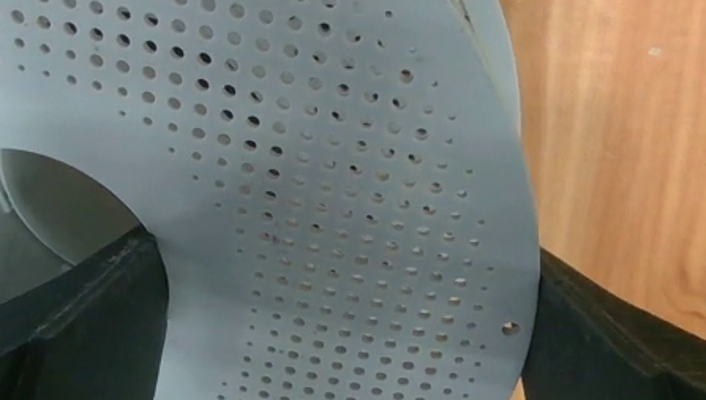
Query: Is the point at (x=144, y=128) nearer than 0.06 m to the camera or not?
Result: No
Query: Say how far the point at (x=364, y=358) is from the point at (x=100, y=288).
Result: 0.053 m
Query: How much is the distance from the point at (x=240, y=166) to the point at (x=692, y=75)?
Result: 0.131 m
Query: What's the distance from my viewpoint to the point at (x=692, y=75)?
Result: 0.182 m
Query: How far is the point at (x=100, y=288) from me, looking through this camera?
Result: 0.105 m
